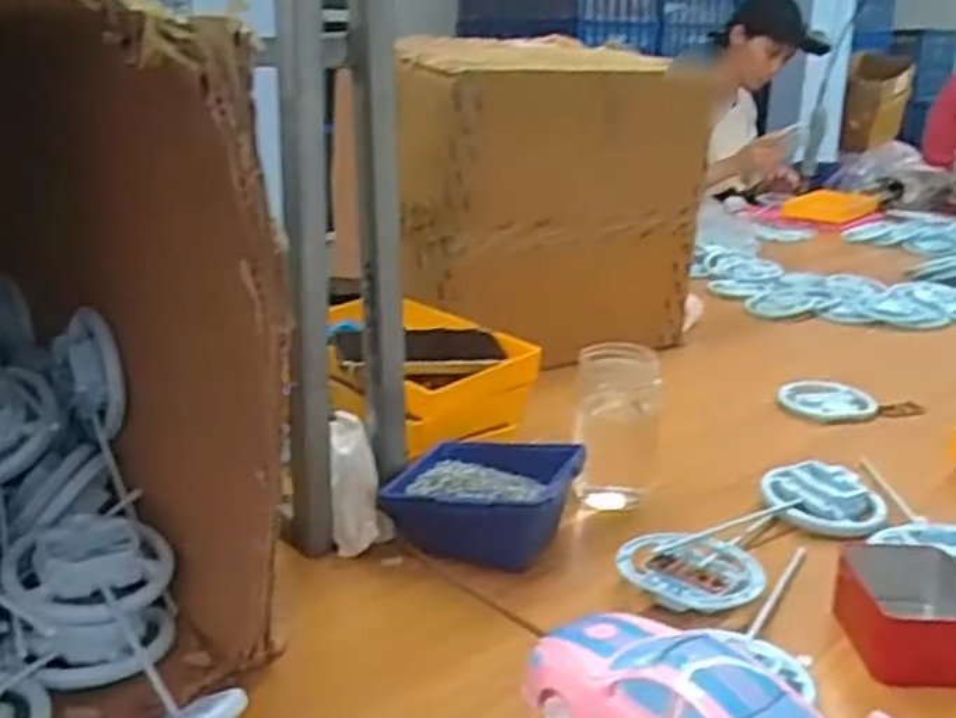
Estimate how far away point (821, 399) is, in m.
1.041
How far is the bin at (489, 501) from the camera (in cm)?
77.0
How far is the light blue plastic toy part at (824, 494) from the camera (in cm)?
81.2
